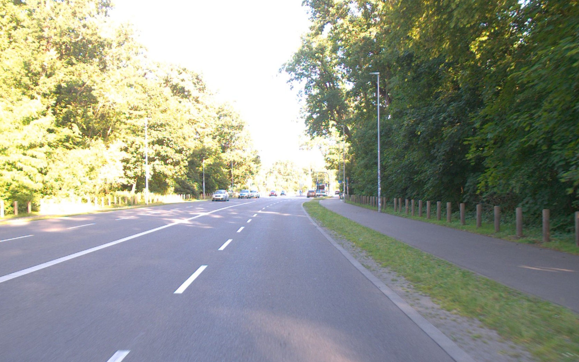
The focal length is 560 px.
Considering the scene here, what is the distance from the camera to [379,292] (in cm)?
870

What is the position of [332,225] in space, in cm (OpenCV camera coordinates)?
(195, 190, 2518)

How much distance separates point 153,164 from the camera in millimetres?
61372

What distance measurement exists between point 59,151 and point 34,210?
13400 mm

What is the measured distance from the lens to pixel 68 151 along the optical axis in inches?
2040

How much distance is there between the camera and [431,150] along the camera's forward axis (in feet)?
90.7

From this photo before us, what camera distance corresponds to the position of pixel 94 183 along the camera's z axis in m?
43.5

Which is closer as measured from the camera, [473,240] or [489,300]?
[489,300]

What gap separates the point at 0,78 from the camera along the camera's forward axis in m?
40.6

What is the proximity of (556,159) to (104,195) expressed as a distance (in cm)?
4330

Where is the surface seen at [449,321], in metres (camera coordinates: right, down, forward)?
(1.95, 1.63, 6.84)

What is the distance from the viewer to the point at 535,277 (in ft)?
32.1

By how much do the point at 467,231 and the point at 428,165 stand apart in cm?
560

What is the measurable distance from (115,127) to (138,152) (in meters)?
3.68

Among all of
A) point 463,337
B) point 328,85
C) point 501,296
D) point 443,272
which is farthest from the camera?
point 328,85

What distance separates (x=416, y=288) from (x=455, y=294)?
851 millimetres

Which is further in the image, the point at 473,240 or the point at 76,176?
the point at 76,176

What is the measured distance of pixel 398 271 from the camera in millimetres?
10737

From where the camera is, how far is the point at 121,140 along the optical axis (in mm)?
58773

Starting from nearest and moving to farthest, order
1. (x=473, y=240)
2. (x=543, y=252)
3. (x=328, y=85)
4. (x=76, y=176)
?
(x=543, y=252) < (x=473, y=240) < (x=76, y=176) < (x=328, y=85)

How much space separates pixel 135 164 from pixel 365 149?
91.0ft

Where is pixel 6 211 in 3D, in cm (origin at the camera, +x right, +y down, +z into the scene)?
(-1637, 168, 3193)

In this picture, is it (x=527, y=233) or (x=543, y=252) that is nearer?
(x=543, y=252)
